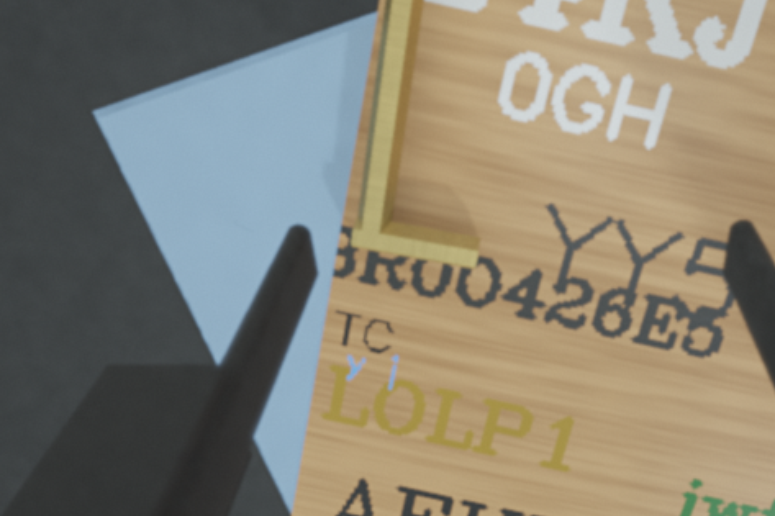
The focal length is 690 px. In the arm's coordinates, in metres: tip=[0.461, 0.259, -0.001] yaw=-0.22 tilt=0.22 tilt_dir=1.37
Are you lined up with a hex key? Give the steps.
Hex key: at (395, 110)
Spot straight below the gripper: (516, 151)
Error right in the picture ~ -0.027 m
Error up in the picture ~ 0.011 m
Picture right, in the arm's axes = (cos(yaw), sin(yaw)) = (cos(-0.22), sin(-0.22)) = (0.976, -0.218)
Picture up, in the arm's axes = (-sin(yaw), cos(yaw)) = (0.218, 0.976)
Move = error right * picture right + error up * picture up = -0.027 * (0.976, -0.218) + 0.011 * (0.218, 0.976) = (-0.024, 0.017) m
Target = tip + move = (0.461, 0.259) + (-0.024, 0.017) = (0.437, 0.276) m
Length of the move = sqrt((-0.024)**2 + 0.017**2) = 0.029 m
Lined up (within 0.02 m)? 0.029 >= 0.02, so no
